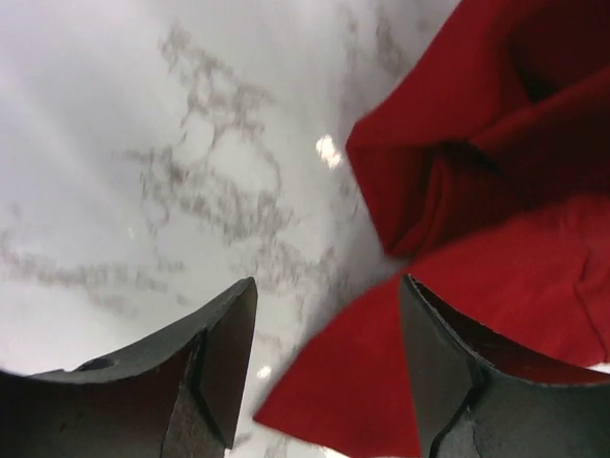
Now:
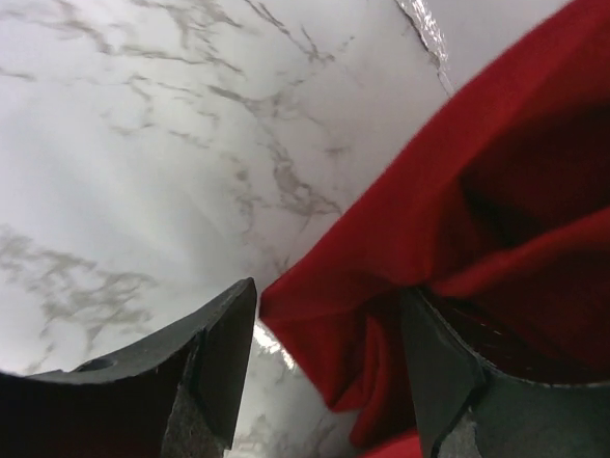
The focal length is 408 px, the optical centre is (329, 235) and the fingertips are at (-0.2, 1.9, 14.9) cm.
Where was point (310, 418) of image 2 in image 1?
[369, 260]
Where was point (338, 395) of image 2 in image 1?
[397, 239]
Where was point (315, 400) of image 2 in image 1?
[375, 245]
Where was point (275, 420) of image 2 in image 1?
[341, 256]
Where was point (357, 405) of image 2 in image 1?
[410, 252]
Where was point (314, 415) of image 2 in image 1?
[372, 260]
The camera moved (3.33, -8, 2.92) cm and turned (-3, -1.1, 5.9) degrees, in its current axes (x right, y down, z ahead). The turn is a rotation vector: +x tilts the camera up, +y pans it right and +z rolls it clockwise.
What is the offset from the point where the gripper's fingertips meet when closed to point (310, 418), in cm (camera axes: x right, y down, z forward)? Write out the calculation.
In image 1: (369, 260)
Lens distortion: small
With the camera's turn undone = (369, 260) rotated by (3, 1.1, -5.9) degrees = (378, 234)
Shift in y = 234 - 418 = -184 px
Pixels from centre = 234 - 235 = -1 px
Depth = (focal length * move down - pixels from centre * move ahead) / shift = (408 * (-8) - (-1) * 2.92) / (-184) = (-3264 - (-2.92)) / (-184) = -3261.08 / (-184) = 17.7 cm
Right of the camera = (x - centre x) * depth / focal length = (310 - 329) * 17.7 / 408 = -0.8 cm
Down from the camera = (y - centre y) * depth / focal length = (418 - 235) * 17.7 / 408 = 7.9 cm
Offset = (right, down, depth) - fingertips = (-0.8, 7.9, 17.7) - (-0.2, 1.9, 14.9) = (-0.6, 6.0, 2.8) cm
Between the fingers? no
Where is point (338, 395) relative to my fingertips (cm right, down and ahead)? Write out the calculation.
In image 1: (397, 239)
Lens distortion: small
With the camera's turn undone = (397, 239) rotated by (3, 1.1, -5.9) degrees = (404, 210)
Shift in y = 210 - 395 = -185 px
Pixels from centre = 210 - 235 = -25 px
Depth = (focal length * move down - pixels from centre * move ahead) / shift = (408 * (-8) - (-25) * 2.92) / (-185) = (-3264 - (-73)) / (-185) = -3191 / (-185) = 17.2 cm
Right of the camera = (x - centre x) * depth / focal length = (338 - 329) * 17.2 / 408 = 0.4 cm
Down from the camera = (y - centre y) * depth / focal length = (395 - 235) * 17.2 / 408 = 6.7 cm
Offset = (right, down, depth) - fingertips = (0.4, 6.7, 17.2) - (-0.2, 1.9, 14.9) = (0.6, 4.8, 2.3) cm
Between the fingers? no
